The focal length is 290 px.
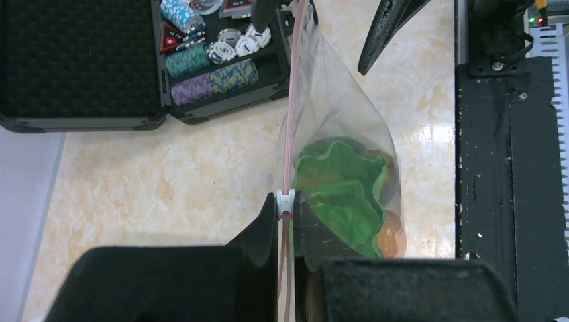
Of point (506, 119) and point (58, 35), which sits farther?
point (58, 35)

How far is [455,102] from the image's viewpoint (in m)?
0.417

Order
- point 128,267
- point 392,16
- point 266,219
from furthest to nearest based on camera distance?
1. point 392,16
2. point 266,219
3. point 128,267

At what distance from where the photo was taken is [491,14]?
391mm

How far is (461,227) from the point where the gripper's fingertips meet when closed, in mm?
331

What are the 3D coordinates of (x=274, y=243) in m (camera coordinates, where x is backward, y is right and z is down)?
(-0.085, -0.004, 0.024)

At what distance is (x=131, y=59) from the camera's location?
1.587 ft

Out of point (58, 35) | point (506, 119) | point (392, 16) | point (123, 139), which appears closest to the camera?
point (392, 16)

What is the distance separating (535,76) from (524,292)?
281 mm

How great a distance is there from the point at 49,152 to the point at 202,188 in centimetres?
35.3

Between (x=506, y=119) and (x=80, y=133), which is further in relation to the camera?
(x=80, y=133)

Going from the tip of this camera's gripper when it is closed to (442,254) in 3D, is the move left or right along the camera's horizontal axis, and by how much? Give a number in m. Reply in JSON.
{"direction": "right", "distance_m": 0.018}

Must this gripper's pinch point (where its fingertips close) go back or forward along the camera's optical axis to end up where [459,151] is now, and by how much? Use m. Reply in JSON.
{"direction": "forward", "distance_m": 0.250}

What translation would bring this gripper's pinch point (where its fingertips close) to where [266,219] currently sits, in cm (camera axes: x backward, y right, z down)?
(4.4, -0.8, 0.2)

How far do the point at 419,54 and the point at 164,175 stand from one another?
1.515 feet

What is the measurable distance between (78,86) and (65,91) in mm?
19

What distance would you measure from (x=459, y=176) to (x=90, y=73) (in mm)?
571

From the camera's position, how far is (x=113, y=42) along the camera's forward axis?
48.1 centimetres

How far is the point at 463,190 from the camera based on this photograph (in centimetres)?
38.7

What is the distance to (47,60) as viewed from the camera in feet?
1.405

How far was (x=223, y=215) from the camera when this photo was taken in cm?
46.3

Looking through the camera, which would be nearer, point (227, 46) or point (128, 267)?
point (128, 267)

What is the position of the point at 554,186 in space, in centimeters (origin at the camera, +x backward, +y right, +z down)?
(-36.0, 33.3, 3.1)

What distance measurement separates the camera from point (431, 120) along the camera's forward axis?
0.416 m

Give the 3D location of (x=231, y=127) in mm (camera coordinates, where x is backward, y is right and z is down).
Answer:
(-490, -98, -56)

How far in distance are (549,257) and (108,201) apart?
666mm

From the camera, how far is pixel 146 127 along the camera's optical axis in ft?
1.519
